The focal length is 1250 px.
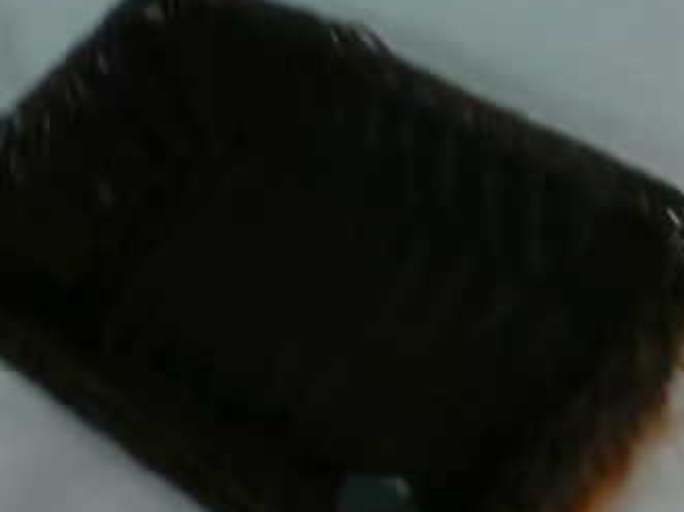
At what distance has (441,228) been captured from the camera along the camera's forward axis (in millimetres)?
642

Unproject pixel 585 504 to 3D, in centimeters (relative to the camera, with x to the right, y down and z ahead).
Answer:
(9.4, 9.7, 50.2)

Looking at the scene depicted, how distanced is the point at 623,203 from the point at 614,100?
18.8cm

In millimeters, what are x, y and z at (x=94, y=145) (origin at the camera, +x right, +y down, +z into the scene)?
(-129, -58, 647)

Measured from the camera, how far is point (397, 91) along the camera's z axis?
57.7cm

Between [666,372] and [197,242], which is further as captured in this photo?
[197,242]

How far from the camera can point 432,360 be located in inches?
24.56

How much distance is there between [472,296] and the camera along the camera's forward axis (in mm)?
634

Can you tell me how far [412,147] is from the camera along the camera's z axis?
0.602m

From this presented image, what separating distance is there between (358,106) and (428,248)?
0.089 meters

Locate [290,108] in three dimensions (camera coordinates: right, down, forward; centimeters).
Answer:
(-2.7, -7.6, 64.6)

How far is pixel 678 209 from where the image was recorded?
50.6 centimetres

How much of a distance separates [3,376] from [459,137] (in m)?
0.286

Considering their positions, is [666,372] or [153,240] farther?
[153,240]

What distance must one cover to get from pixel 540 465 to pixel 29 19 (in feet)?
1.558

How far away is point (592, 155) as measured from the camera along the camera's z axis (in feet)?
1.741

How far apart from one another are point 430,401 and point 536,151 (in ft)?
0.466

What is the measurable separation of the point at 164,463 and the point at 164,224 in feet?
0.678

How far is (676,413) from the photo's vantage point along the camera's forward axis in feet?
2.001

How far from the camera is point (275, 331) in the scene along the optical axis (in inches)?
25.40
